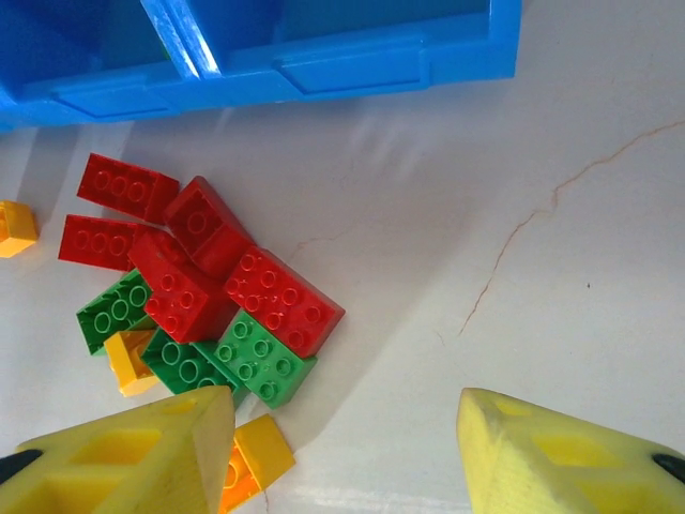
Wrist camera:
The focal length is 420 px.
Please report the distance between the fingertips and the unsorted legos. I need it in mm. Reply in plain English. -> Straight-line range from the fingertips to the unsorted legos: 152 millimeters.
